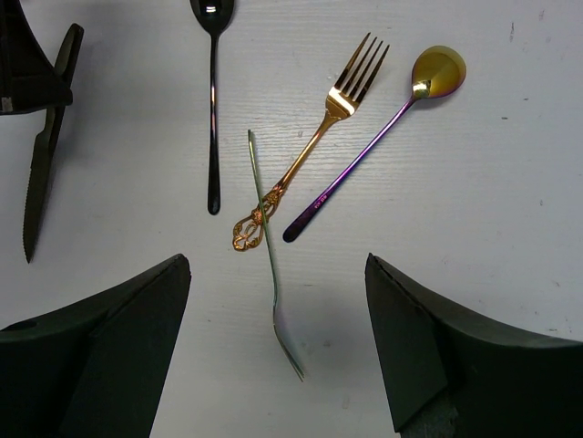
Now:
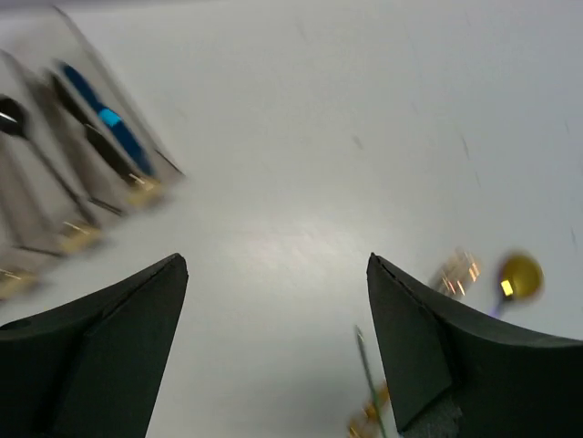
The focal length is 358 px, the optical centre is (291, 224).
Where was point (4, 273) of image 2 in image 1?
out of view
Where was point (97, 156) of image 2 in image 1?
out of view
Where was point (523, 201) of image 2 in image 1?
out of view
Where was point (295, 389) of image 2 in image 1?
[177, 189]
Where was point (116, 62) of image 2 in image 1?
out of view
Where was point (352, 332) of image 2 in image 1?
[241, 129]
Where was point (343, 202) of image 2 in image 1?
out of view
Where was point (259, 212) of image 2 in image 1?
out of view
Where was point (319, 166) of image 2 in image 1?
out of view
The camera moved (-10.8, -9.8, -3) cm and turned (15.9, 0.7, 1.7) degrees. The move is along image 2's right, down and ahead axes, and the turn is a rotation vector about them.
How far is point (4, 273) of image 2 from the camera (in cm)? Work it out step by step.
In image 1: out of view, so can't triangulate
Depth ~ 34.4 cm
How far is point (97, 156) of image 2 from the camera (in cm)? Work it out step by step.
In image 1: out of view, so can't triangulate
Depth ~ 42.4 cm
